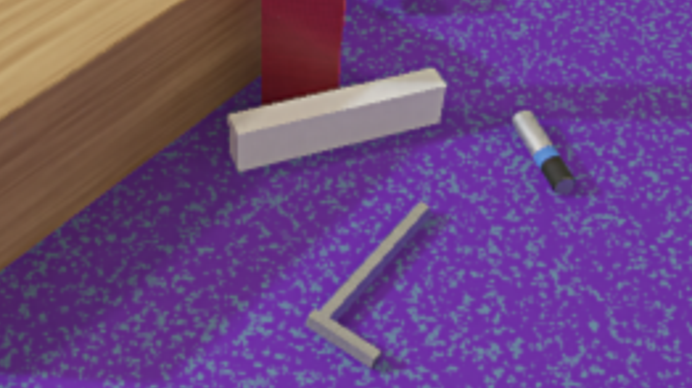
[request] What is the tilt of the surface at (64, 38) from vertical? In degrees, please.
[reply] roughly 90°
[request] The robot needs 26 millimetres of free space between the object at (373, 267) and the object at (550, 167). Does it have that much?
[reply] yes
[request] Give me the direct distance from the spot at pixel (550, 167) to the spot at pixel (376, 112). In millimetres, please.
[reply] roughly 80 millimetres
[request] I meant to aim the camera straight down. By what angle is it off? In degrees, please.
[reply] roughly 42°
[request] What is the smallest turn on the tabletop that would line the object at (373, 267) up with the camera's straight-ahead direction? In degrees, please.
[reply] roughly 31°
